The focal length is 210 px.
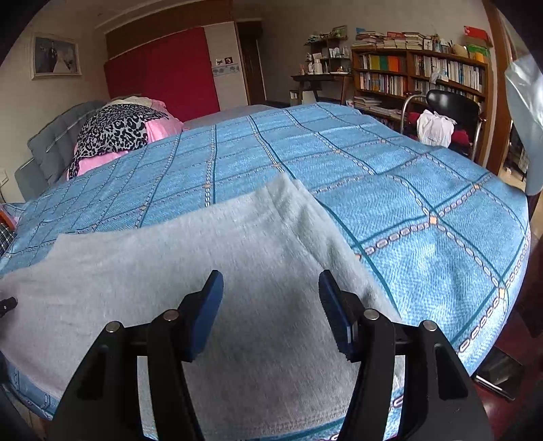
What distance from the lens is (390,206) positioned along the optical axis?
8.00 inches

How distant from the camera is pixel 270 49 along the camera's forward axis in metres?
3.508

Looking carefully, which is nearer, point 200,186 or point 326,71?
point 200,186

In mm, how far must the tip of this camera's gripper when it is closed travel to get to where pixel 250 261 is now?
43

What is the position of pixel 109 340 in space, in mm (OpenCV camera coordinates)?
(-60, 44, 52)

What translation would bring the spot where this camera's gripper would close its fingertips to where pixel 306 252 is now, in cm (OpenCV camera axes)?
(2.7, -1.4, 2.8)

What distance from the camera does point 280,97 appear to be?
4.003m

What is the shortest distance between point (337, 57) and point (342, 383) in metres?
3.101

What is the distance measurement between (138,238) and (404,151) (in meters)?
0.461

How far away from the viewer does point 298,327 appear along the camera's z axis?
123 millimetres

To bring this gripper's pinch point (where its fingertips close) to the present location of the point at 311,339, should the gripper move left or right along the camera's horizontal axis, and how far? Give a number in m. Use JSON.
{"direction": "right", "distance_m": 0.026}

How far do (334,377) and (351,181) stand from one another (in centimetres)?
24.0

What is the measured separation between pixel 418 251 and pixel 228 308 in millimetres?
173

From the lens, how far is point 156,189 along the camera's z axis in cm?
37.6

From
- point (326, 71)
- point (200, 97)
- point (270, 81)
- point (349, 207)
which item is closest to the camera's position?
point (349, 207)

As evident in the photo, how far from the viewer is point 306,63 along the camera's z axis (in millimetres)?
2460

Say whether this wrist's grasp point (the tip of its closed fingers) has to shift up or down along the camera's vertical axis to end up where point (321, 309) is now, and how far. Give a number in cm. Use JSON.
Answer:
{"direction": "down", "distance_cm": 2.2}

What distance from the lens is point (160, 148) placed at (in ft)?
1.895

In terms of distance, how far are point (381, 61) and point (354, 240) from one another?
2.384m

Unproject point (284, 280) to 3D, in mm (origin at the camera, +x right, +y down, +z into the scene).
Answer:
(11, 42, 149)

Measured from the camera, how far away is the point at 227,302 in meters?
0.143

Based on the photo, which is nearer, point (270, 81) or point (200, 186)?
point (200, 186)

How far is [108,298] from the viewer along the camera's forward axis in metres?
0.150

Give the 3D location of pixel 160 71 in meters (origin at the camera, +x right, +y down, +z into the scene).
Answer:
(-1.720, -2.393, 2.326)

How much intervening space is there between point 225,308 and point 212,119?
2.214 m

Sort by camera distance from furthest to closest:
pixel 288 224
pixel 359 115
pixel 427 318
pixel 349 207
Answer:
pixel 359 115
pixel 349 207
pixel 288 224
pixel 427 318

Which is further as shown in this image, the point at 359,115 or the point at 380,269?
the point at 359,115
